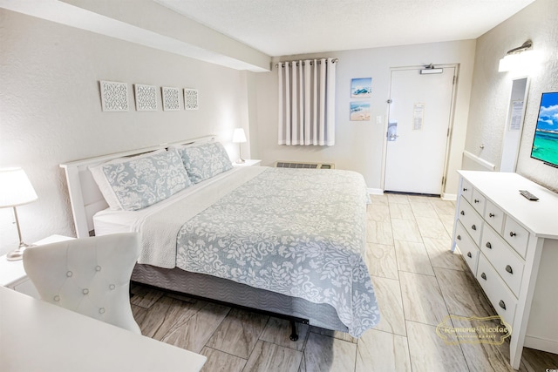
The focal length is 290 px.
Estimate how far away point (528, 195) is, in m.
1.987
